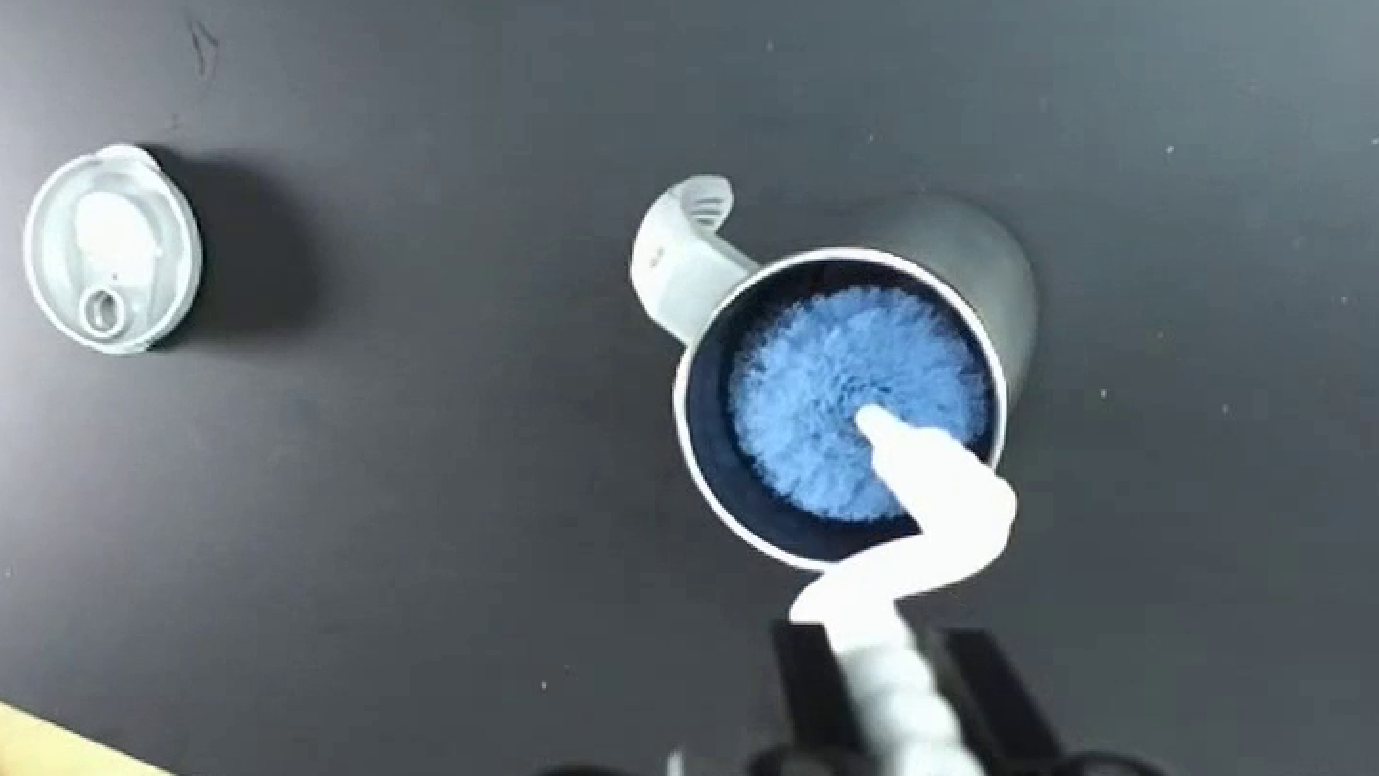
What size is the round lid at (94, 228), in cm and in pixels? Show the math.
Actual size: about 9.0 cm
Opposite edges: (55, 171), (167, 331)
Apparent size = sqrt((167 - 55)^2 + (331 - 171)^2) = 195 px
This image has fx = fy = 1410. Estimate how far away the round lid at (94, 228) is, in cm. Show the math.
Distance = focal length * actual size / apparent size = 1410 * 9.0 / 195 = 65.1 cm
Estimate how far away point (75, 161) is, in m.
0.65
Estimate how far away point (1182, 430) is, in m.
0.56
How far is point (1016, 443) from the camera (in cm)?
58.1
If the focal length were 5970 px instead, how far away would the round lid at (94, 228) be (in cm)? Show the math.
Distance = focal length * actual size / apparent size = 5970 * 9.0 / 195 = 275.5 cm
